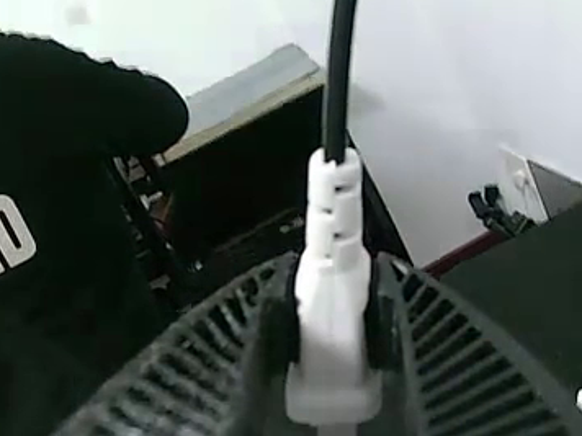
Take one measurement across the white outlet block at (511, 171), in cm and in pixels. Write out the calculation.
Real size ≈ 14.5 cm
Opposite edges: (502, 145), (528, 216)
Size in the image = √((528 − 502)² + (216 − 145)²) = 76 px
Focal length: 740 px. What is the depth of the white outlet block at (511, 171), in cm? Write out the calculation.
Depth = focal length × real size ÷ size in the image = 740 × 14.5 ÷ 76 = 141.2 cm
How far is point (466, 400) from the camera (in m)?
0.089
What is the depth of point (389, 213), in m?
1.565
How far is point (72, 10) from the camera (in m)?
1.505
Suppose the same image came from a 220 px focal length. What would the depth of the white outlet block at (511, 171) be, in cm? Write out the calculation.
Depth = focal length × real size ÷ size in the image = 220 × 14.5 ÷ 76 = 42.0 cm
